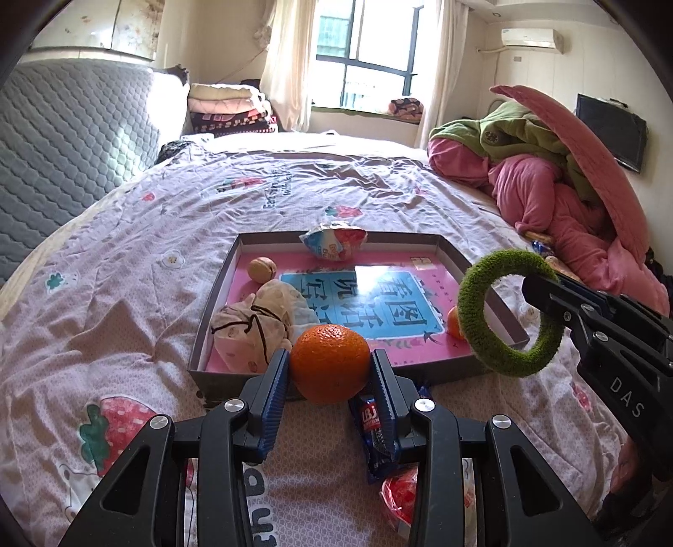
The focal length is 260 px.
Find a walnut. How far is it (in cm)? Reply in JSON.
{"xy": [262, 268], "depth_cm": 27.7}
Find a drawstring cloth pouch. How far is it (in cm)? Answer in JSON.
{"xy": [253, 324], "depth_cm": 18.1}
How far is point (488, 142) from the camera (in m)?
0.694
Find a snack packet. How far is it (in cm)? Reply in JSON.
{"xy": [335, 242], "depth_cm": 30.5}
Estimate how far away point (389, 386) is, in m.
0.086
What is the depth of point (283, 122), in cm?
206.9
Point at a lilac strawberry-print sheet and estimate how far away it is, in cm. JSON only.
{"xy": [126, 261], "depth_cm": 28.2}
